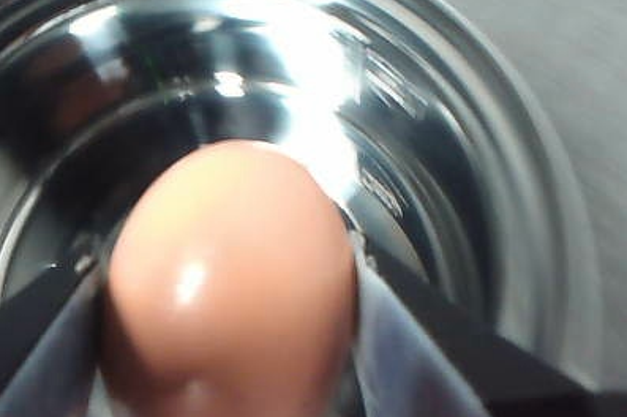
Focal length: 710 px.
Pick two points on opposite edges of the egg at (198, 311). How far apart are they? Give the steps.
True size ~ 4.0 cm
Edges: (103, 311), (354, 311)
Size in the image = 354 - 103 = 251 px
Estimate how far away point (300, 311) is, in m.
0.105
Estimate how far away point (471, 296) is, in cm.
23.7
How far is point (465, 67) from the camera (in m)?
0.227
